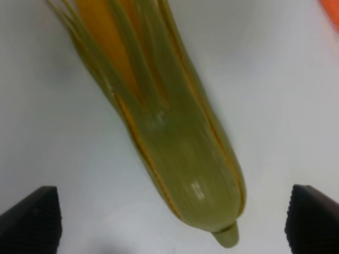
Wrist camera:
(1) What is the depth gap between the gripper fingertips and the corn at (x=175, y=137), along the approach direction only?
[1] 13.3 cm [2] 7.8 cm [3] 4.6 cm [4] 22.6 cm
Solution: [3]
